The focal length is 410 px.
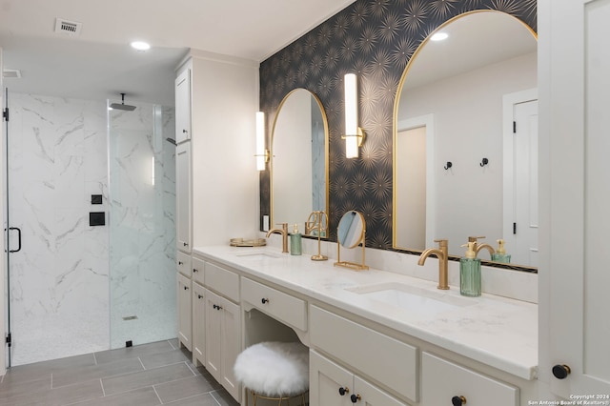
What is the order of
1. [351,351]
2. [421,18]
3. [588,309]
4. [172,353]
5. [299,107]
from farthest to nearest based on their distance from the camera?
1. [172,353]
2. [299,107]
3. [421,18]
4. [351,351]
5. [588,309]

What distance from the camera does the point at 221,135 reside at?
3.11 metres

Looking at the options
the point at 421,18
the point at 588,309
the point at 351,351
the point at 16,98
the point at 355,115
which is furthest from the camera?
the point at 16,98

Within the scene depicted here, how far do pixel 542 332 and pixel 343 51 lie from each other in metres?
1.92

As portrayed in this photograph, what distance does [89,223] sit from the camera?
4266mm

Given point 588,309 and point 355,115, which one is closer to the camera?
point 588,309

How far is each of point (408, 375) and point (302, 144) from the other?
1833 millimetres

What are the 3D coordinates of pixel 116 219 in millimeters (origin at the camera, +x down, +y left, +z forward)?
(148, 1675, 3689)

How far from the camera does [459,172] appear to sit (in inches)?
67.6

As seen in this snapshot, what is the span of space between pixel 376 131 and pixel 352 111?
19cm

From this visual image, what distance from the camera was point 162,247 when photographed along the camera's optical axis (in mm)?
4020

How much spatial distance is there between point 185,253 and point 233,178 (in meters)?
0.68

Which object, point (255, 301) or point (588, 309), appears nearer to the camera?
point (588, 309)

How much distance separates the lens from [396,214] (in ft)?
6.57

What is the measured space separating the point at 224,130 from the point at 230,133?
0.18 ft

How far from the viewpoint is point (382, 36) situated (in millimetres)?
2094

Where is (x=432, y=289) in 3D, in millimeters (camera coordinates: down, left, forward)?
(344, -508, 1655)

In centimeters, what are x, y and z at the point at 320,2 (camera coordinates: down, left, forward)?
(-112, -9, 231)

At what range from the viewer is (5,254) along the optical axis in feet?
12.4

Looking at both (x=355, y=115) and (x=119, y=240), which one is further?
(x=119, y=240)

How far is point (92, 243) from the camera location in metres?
4.29

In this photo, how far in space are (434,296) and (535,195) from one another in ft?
1.69

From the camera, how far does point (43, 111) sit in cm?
408
